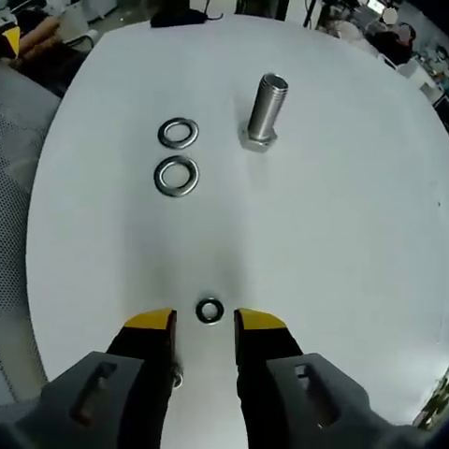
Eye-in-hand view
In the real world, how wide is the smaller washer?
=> 2.0 centimeters
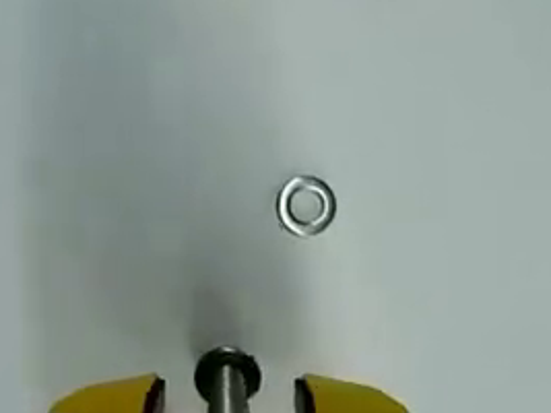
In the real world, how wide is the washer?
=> 2.0 centimeters
